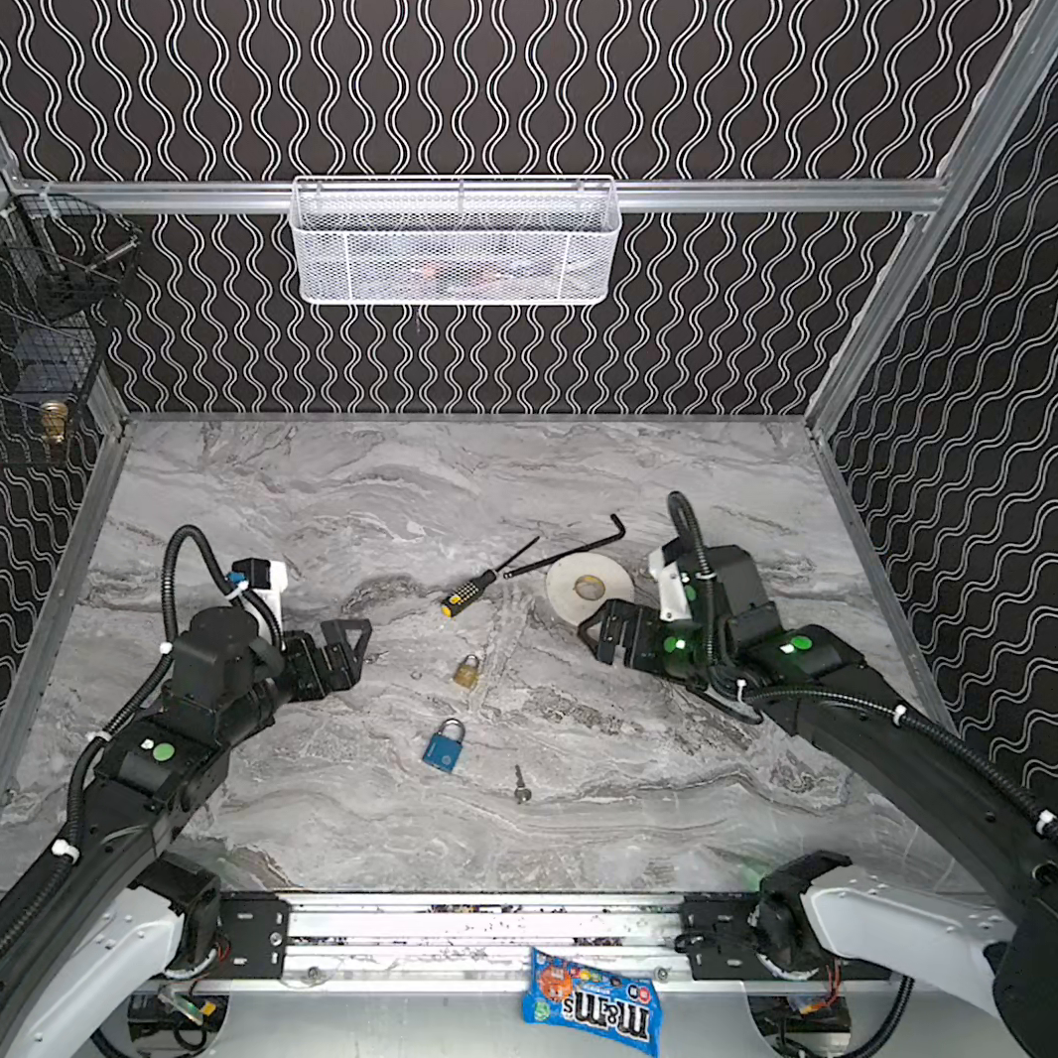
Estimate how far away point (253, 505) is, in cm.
111.6
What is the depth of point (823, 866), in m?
0.668
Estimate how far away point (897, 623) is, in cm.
104.6
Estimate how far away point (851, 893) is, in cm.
61.1
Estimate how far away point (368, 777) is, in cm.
86.2
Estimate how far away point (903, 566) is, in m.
1.042
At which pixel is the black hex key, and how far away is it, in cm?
(614, 519), 109.7 cm
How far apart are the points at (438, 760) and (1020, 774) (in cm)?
65.3
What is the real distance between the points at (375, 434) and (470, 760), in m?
0.546
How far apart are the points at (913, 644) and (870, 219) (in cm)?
58.1
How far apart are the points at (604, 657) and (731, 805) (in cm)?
26.3
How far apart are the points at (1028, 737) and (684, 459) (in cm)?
54.5
